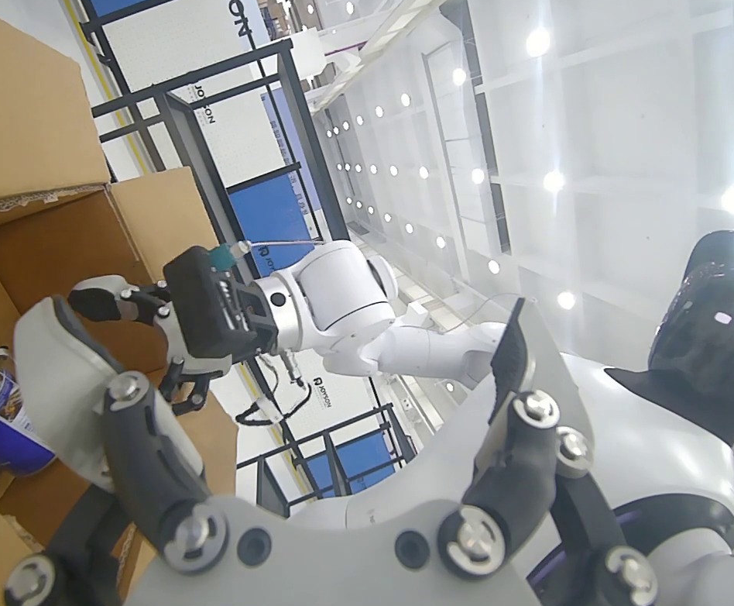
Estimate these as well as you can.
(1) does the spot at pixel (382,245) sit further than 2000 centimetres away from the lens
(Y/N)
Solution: N.
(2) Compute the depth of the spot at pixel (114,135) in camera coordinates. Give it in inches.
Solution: Around 45.0 inches.
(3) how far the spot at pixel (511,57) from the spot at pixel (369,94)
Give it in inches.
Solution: About 130.1 inches apart.
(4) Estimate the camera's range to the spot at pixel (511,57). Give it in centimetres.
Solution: Around 479.6 centimetres.
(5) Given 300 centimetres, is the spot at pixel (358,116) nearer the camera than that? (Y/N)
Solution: N.
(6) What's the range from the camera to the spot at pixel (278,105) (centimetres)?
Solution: About 280.0 centimetres from the camera.
